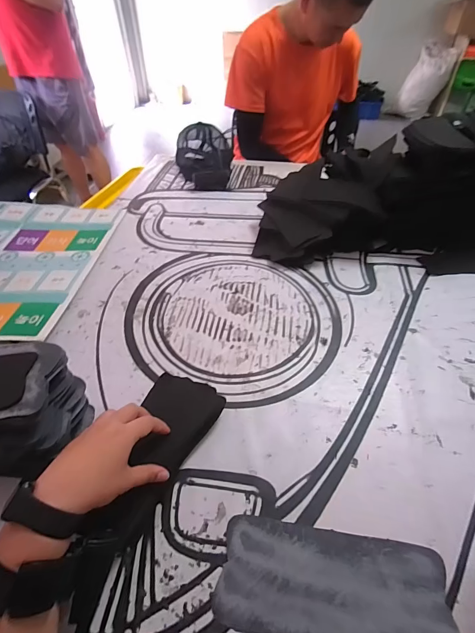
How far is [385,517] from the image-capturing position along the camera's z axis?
1.255 ft

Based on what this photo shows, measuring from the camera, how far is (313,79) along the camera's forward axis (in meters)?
1.189

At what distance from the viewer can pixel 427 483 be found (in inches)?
16.00

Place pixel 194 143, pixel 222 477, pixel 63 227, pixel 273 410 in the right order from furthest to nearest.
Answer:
pixel 194 143, pixel 63 227, pixel 273 410, pixel 222 477

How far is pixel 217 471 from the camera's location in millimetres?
420

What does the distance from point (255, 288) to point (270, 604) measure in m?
0.476

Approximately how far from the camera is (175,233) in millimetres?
803

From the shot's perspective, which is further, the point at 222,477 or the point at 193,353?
the point at 193,353

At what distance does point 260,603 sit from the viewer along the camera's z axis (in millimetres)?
328

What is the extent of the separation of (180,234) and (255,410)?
1.602 ft

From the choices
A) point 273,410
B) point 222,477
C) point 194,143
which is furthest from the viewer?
point 194,143

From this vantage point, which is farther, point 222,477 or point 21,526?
point 222,477

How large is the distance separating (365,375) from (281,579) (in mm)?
298

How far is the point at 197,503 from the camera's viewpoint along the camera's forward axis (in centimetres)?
39.4

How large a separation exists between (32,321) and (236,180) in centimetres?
69.4

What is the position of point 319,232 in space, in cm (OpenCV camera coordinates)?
(16.6, -16.8, 68.3)

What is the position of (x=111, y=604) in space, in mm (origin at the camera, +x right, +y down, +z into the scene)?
(-126, 289, 331)

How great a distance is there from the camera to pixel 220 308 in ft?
2.029

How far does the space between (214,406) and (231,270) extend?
12.94 inches

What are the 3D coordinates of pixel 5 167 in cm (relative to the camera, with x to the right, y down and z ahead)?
(-115.3, -73.9, 170.1)

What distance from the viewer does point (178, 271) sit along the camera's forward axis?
69.6 cm

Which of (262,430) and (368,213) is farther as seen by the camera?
(368,213)

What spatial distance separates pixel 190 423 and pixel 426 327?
1.447ft
